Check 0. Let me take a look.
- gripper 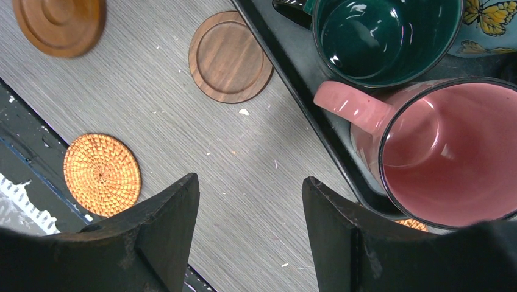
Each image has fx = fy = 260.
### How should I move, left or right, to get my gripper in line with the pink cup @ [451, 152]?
Right

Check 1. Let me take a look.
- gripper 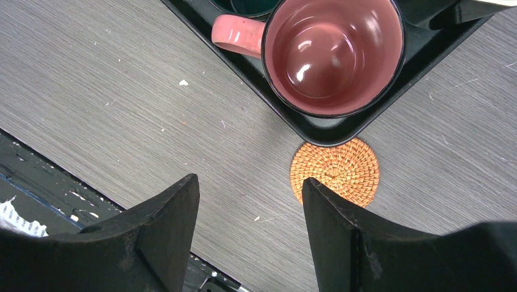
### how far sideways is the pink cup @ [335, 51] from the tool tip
Right: 8.4 cm

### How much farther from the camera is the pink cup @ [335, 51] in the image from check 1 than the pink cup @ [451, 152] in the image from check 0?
4.2 cm

